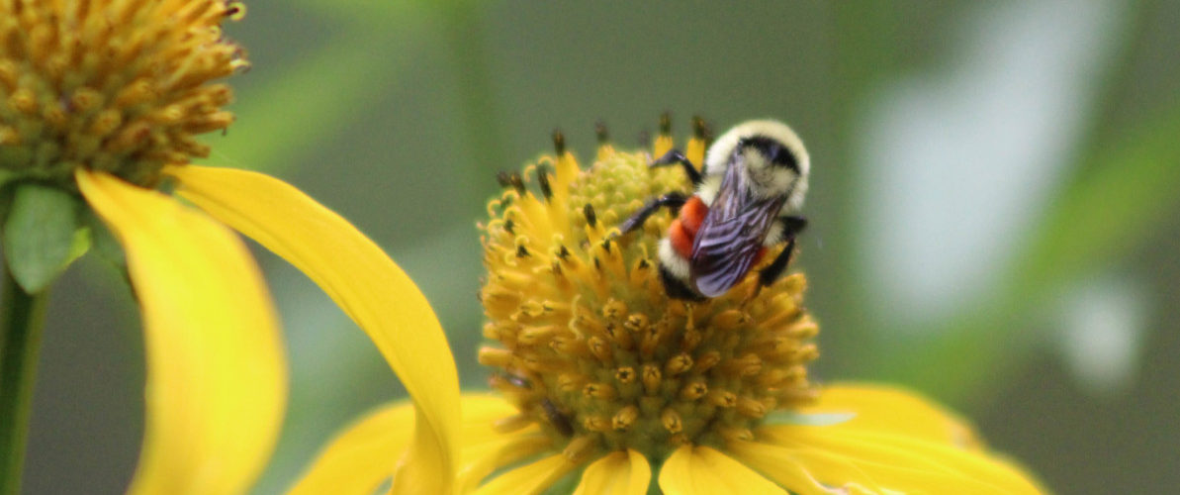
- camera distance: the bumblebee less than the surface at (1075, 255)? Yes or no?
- Yes.
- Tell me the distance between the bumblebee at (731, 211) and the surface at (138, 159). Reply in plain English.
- The surface at (138, 159) lies at a distance from the bumblebee at (731, 211) of about 3.2 centimeters.
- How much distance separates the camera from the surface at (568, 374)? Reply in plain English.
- The z-distance from the camera to the surface at (568, 374) is 10.0 centimeters.
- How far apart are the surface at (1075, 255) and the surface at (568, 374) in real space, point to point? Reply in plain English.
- The direct distance between the surface at (1075, 255) and the surface at (568, 374) works out to 6.2 centimeters.
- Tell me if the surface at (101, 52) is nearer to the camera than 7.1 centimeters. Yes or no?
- No.
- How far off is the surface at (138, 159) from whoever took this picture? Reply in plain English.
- Judging by eye, the surface at (138, 159) is 9.2 centimeters from the camera.
